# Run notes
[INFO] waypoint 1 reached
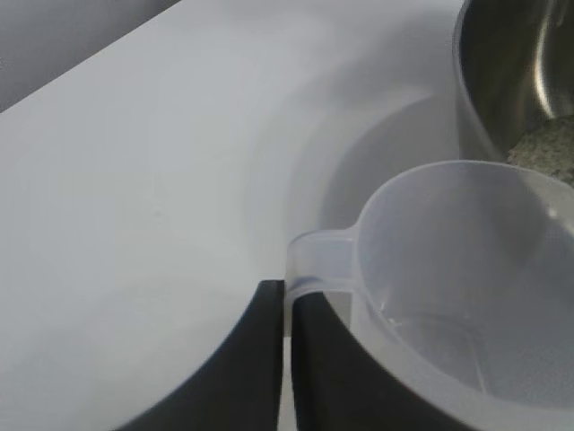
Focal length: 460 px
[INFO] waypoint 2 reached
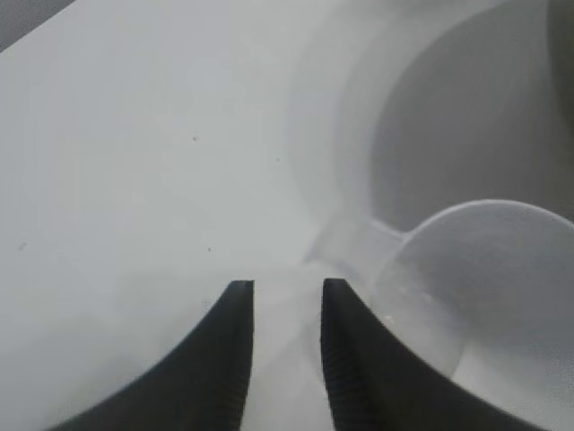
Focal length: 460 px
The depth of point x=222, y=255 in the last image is 22 centimetres.
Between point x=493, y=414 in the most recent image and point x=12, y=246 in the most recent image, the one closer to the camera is point x=493, y=414 in the most recent image.
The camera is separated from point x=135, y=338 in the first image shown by 24 centimetres.
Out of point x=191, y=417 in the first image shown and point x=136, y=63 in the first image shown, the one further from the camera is point x=136, y=63 in the first image shown.
